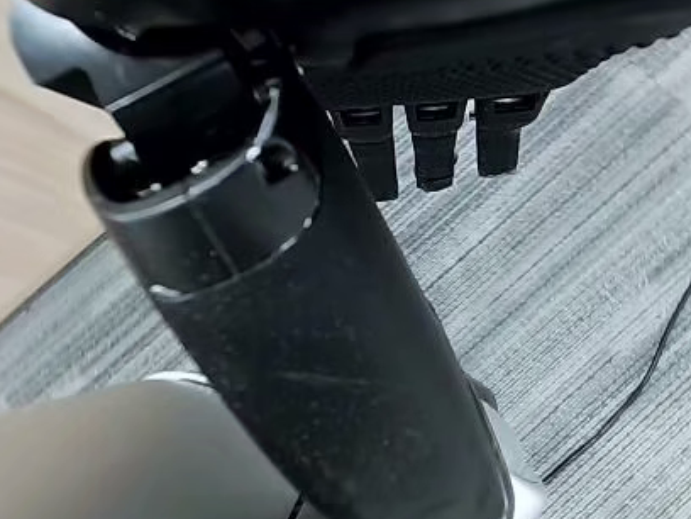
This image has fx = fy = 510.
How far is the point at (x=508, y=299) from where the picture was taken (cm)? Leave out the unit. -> 58.2
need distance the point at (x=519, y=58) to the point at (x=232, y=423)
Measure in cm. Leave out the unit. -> 14.2
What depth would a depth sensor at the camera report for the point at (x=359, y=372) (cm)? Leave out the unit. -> 7.5
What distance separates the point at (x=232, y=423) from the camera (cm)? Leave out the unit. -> 16.8
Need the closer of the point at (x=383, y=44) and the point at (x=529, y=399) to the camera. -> point at (x=383, y=44)
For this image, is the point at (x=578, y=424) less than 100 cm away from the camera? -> yes
